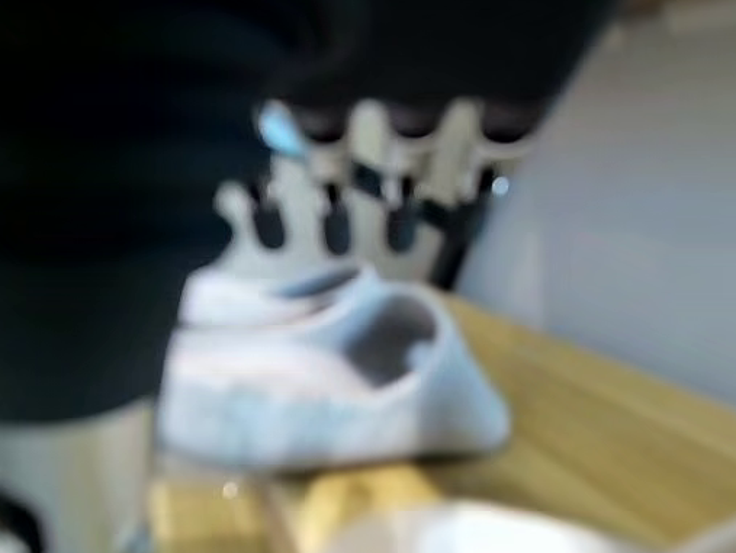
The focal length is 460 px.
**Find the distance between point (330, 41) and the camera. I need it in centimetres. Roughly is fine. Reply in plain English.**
The estimated depth of point (330, 41) from the camera is 6 centimetres.

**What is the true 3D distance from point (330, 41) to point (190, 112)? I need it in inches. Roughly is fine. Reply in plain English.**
The straight-line distance between point (330, 41) and point (190, 112) is 1 inch.

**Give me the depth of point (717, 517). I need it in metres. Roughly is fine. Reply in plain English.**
From where the picture was taken, point (717, 517) is about 0.20 metres away.

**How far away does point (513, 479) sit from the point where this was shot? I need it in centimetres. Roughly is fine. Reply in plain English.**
The distance from the camera to point (513, 479) is 22 centimetres.

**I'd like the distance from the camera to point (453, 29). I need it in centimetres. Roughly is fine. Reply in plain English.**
Seen from the camera, point (453, 29) lies at a depth of 7 centimetres.

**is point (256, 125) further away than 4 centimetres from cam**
yep

